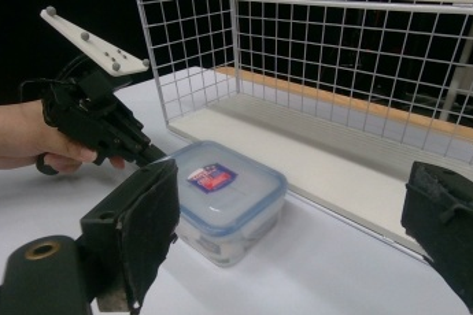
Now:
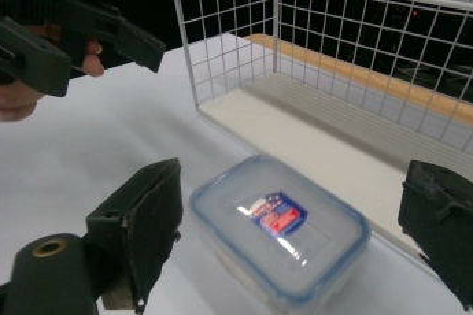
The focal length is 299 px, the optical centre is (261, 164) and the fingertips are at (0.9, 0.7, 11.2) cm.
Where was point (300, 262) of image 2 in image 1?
[227, 207]
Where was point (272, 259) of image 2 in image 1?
[204, 206]
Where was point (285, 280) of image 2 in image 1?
[214, 218]
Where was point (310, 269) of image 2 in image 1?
[234, 211]
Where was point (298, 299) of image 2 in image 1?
[224, 229]
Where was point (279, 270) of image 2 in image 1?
[209, 213]
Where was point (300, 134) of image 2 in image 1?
[260, 138]
